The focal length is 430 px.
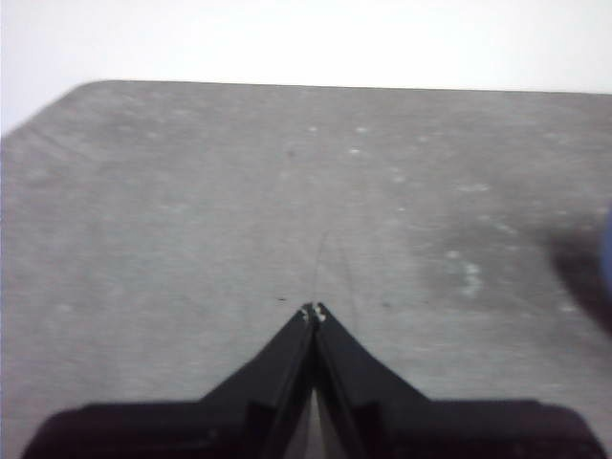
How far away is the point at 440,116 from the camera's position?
2.135 feet

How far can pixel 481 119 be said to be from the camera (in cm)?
64.4

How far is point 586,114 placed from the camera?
2.223 feet

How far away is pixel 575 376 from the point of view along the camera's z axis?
0.260m

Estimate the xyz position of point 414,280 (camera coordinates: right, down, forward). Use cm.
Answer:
(7.8, 3.9, 33.4)

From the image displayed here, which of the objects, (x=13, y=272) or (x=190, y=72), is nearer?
(x=13, y=272)

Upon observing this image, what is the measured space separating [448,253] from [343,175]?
6.34 inches

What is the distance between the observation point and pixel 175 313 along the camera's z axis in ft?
0.976

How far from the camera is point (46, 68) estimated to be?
71.1 centimetres

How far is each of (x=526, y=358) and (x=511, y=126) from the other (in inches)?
17.41

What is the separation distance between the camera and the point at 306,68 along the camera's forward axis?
73.8cm

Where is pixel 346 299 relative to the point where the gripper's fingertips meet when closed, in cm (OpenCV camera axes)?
(2.4, 2.4, 18.2)

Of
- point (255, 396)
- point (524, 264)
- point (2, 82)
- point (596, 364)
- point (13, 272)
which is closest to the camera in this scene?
point (255, 396)

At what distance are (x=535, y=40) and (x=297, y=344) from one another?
2.636 feet

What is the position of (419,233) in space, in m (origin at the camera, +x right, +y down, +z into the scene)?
(0.095, 0.003, 0.388)

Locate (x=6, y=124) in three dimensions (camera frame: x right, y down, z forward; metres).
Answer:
(-0.532, -0.183, 0.754)

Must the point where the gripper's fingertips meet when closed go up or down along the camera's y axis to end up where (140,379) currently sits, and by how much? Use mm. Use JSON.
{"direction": "down", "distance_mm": 60}

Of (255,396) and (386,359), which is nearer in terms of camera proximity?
(255,396)

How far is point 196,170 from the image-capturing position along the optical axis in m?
0.473

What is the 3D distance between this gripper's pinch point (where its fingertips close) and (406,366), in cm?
15.6

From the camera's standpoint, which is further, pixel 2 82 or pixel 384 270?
pixel 2 82

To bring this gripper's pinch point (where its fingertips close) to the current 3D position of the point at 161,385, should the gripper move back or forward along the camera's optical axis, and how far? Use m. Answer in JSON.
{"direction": "forward", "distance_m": 0.117}

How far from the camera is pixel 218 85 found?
73.6 cm

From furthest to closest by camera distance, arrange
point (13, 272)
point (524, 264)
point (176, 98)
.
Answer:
point (176, 98) → point (524, 264) → point (13, 272)

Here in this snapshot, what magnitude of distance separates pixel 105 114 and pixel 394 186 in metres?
0.414

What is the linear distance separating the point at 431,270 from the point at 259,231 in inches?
5.87

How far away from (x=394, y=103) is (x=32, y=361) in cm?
59.4
